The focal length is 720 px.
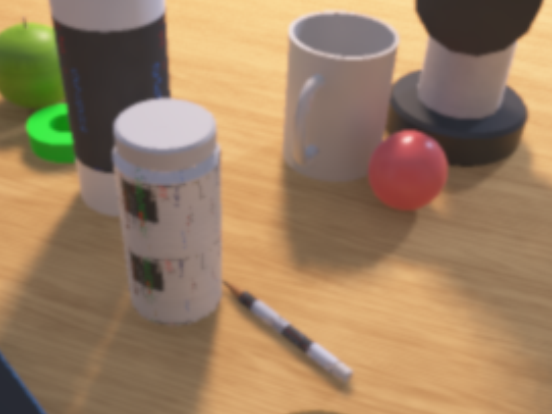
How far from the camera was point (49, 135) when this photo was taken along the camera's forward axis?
0.61m

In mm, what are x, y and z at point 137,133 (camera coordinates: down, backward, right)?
(-40, -395, -75)

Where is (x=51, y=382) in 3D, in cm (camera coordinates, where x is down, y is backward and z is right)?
(10.6, -42.8, -13.5)

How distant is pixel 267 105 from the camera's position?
2.305 ft

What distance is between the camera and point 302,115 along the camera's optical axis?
1.763ft

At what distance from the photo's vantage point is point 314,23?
604 millimetres

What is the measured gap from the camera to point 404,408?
42.2 centimetres

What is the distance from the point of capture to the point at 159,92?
0.51 metres

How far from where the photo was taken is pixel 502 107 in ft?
2.13

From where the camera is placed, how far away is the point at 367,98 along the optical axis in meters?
0.56

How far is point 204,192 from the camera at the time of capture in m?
0.41
